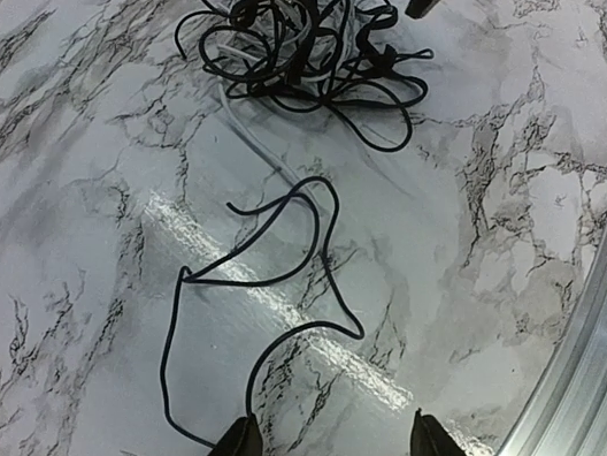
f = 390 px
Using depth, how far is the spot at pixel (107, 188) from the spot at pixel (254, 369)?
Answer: 11.0 centimetres.
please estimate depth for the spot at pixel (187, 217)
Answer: 17.0 centimetres.
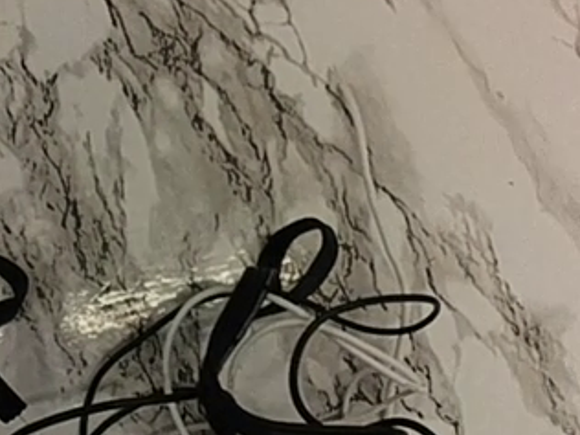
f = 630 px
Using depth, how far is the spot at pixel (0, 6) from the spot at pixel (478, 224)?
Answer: 17.1 centimetres.
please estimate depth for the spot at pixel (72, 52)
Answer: 17.2 centimetres.
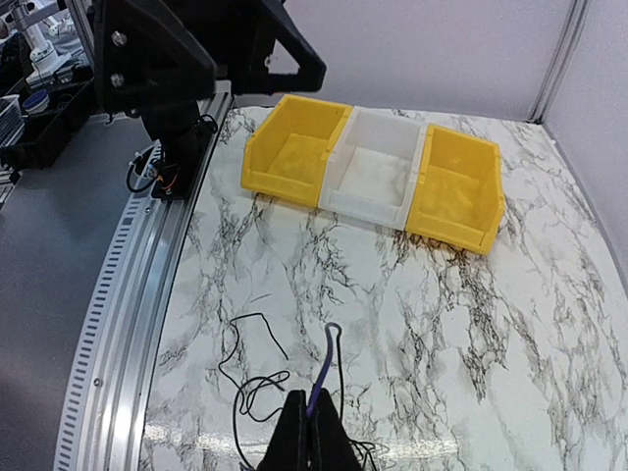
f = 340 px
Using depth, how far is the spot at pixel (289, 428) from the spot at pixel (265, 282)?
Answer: 35.5 centimetres.
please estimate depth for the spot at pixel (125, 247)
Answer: 46.2 centimetres.
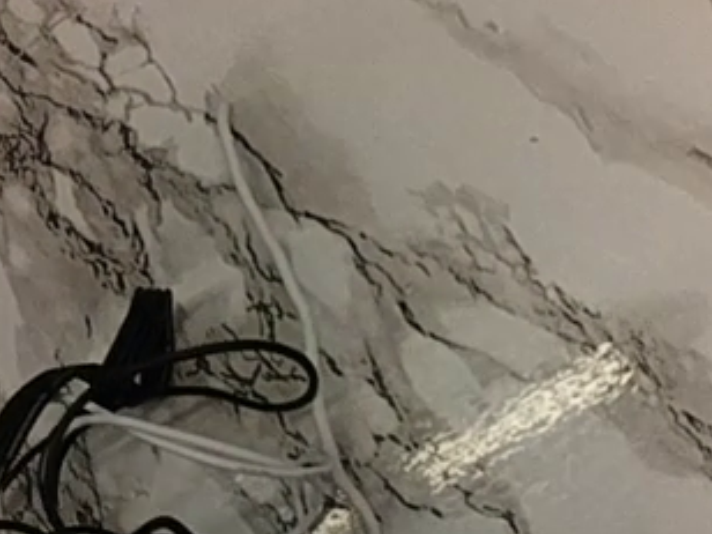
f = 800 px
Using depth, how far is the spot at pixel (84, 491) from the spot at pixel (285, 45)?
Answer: 12.0 centimetres.
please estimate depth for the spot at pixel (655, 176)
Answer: 18.5 centimetres.
